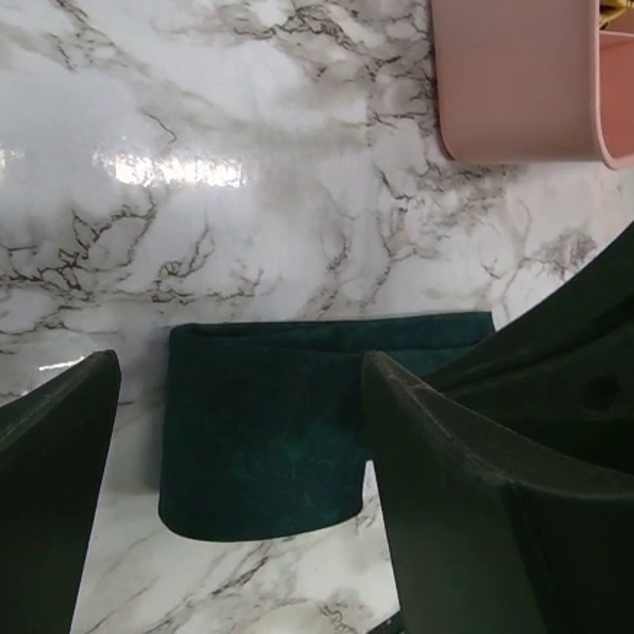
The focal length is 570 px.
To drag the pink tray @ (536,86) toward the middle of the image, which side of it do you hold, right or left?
Left.
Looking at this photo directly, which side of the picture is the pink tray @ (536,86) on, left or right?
Right.
